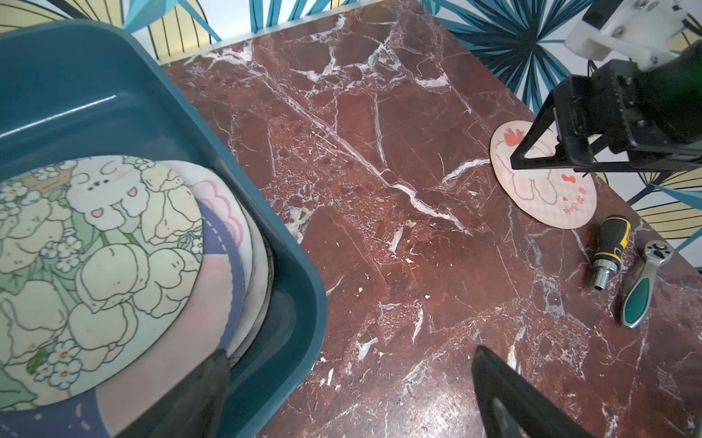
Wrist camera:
Estimate the camera's range to the spot at pixel 417,27. Give it in inches. Answer in a sentence. Answer: The depth is 17.9 inches.
Which has the lower depth value, the spot at pixel 69,172 or the spot at pixel 349,143? Answer in a sentence. Answer: The nearer one is the spot at pixel 69,172.
What depth would a depth sensor at the camera report for the spot at pixel 516,138 (inches)? Tell me briefly. Answer: Roughly 15.4 inches from the viewpoint.
Can you measure the spot at pixel 516,138 to the spot at pixel 601,410 (inches)? Tell me briefly. Answer: Somewhere around 13.3 inches.
How far does the spot at pixel 551,241 lie from the point of view of this shot (inches)? Tell me briefly. Answer: Close to 13.0 inches.
What's the depth of the spot at pixel 601,410 in this frame (inches)? Tell me briefly. Answer: Depth: 10.2 inches.
